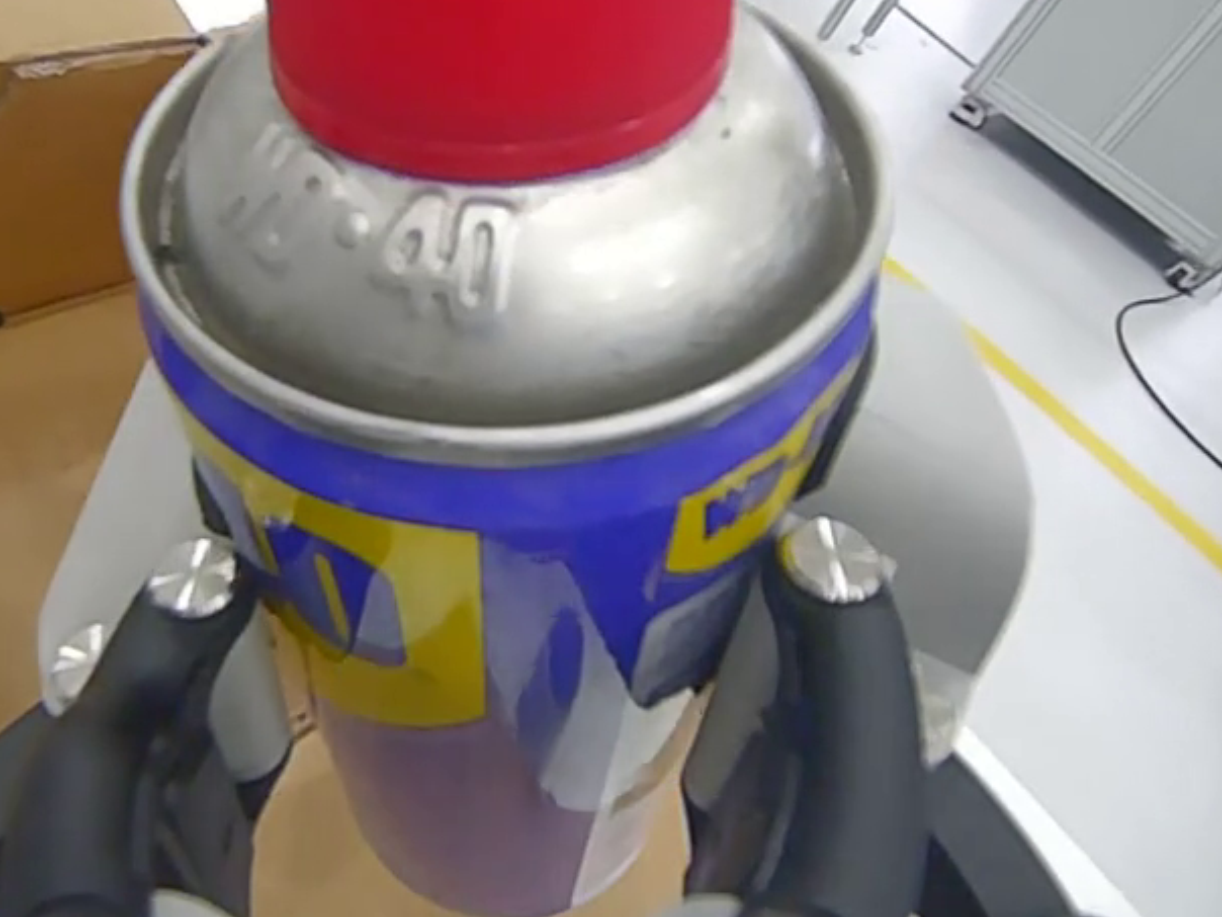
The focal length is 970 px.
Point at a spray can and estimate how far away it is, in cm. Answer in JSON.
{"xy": [502, 252], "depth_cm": 6.8}
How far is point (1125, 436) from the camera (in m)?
2.118
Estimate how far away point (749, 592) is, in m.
0.092
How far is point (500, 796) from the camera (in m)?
0.107
